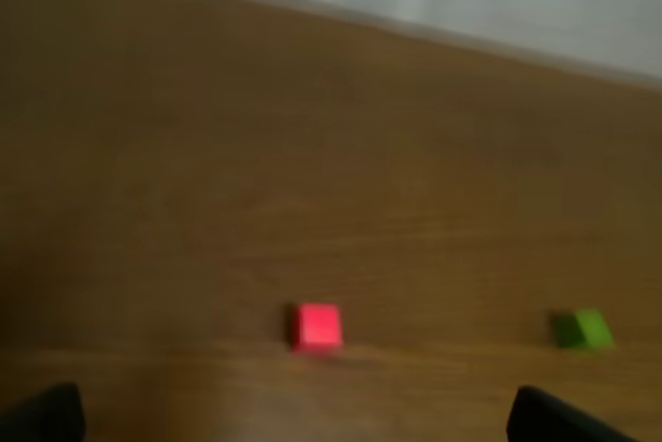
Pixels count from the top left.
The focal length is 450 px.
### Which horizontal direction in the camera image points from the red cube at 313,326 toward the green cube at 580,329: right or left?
right

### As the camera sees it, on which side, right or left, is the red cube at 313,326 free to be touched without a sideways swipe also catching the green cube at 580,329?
left

